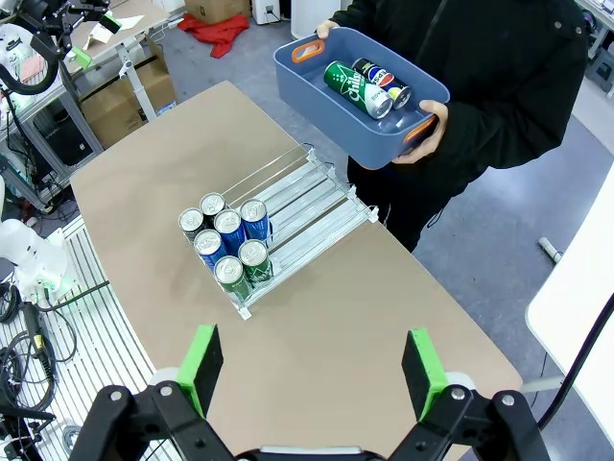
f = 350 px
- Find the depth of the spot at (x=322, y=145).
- 202 cm
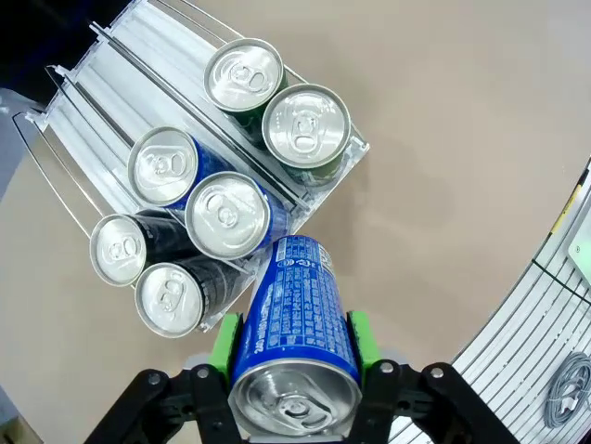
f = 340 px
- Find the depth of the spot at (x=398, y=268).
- 32 cm
